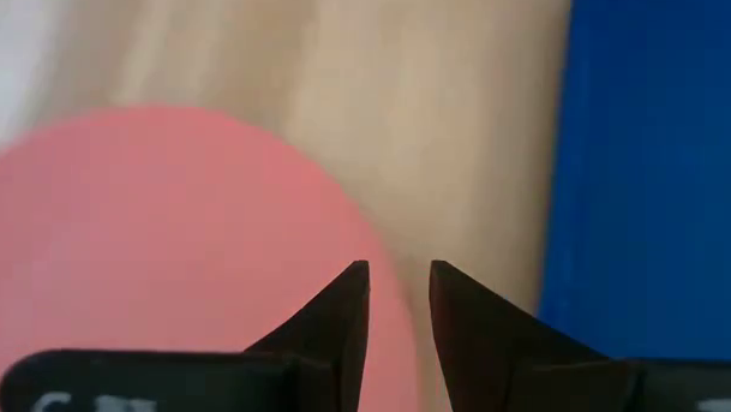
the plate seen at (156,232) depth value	7.2 inches.
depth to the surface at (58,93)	8.1 inches.
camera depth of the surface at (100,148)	7.6 inches.
